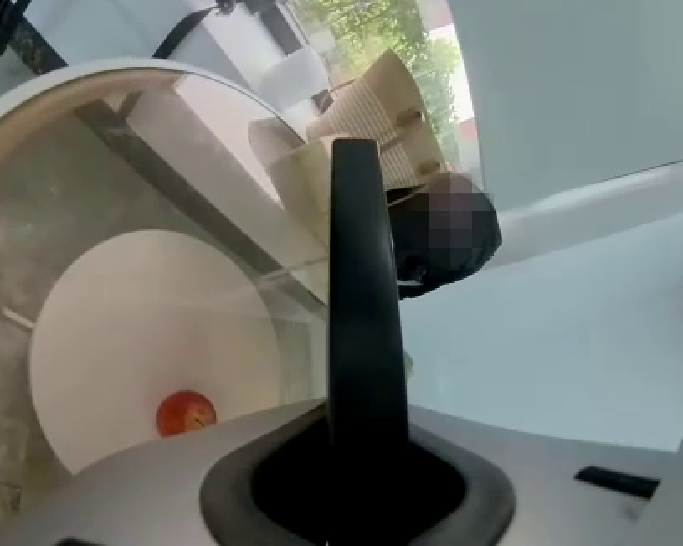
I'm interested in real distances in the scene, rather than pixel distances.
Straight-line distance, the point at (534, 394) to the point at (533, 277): 1024 mm.
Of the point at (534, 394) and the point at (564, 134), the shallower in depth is the point at (564, 134).
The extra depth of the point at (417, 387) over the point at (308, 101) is 1053 mm.
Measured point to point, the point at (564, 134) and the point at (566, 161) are 118 mm apart.
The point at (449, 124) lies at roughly 804 mm from the camera.
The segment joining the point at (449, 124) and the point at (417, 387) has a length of 1643 mm.
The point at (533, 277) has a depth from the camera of 853 mm.
